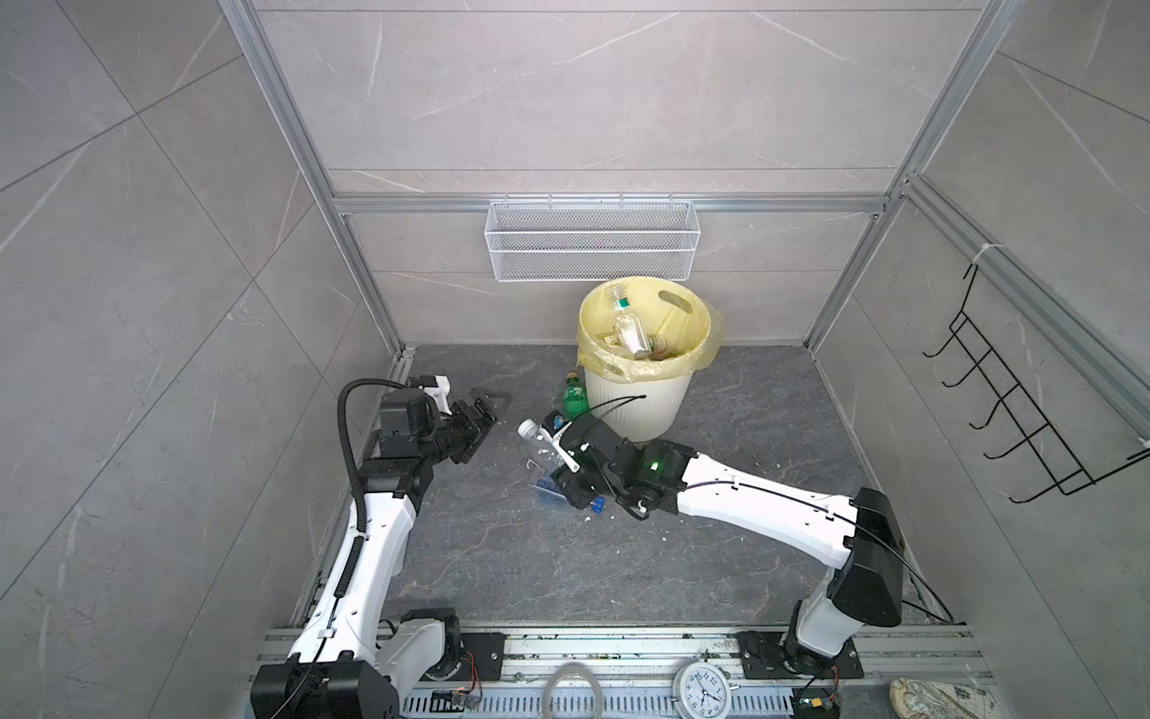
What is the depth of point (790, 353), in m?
1.24
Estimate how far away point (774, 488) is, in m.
0.48
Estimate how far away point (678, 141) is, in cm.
84.5
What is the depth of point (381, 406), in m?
0.57
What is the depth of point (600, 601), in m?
0.81
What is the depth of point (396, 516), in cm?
50.3
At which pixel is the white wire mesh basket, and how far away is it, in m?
(513, 242), 0.908 m
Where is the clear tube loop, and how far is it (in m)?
(574, 667), 0.770 m
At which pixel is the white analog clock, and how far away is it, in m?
(702, 689), 0.688 m
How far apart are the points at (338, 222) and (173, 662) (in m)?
0.81
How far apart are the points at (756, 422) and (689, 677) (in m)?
0.59
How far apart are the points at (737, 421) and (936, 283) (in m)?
0.48
